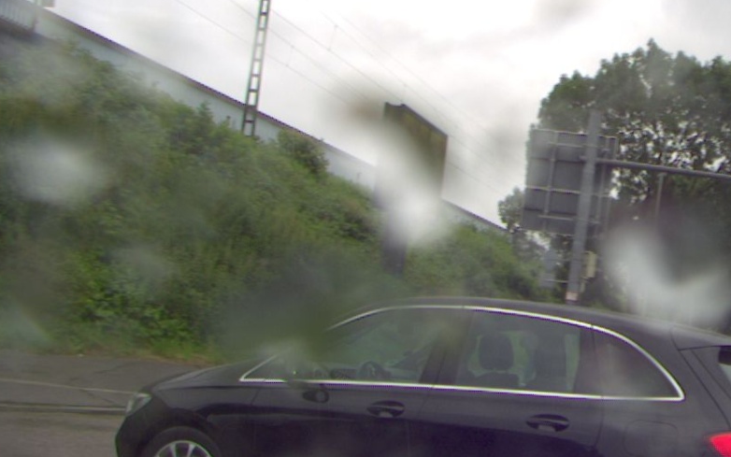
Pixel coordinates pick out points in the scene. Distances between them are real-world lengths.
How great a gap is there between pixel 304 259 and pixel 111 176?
4396mm

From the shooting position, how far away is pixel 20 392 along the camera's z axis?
11.9 metres

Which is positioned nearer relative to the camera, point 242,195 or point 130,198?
point 130,198

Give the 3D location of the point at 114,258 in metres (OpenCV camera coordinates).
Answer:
(-4.57, 0.60, 18.77)

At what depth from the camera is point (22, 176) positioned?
731 inches

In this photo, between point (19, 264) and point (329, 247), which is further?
point (329, 247)

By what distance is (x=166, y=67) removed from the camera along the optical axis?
72964 millimetres

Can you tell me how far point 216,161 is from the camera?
2420 cm

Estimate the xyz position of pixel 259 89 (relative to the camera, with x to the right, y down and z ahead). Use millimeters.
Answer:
(-3317, -4393, 32787)

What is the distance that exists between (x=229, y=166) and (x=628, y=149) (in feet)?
67.5

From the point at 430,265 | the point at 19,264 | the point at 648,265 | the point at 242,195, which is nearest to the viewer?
the point at 19,264

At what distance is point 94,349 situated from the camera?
16.0 m

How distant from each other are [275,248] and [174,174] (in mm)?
2523

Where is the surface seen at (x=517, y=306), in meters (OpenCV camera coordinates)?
(6.40, 3.11, 38.32)

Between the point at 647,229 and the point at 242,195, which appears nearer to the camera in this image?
the point at 242,195

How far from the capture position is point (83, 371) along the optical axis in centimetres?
1394

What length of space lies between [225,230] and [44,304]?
463 cm

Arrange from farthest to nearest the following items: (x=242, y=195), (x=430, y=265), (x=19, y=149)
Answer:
(x=430, y=265), (x=242, y=195), (x=19, y=149)

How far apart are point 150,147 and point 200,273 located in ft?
11.2

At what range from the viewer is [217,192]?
69.8 feet

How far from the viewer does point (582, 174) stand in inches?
861

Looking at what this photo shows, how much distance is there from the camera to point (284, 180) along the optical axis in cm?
2812

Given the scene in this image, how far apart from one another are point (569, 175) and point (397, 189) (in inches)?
218
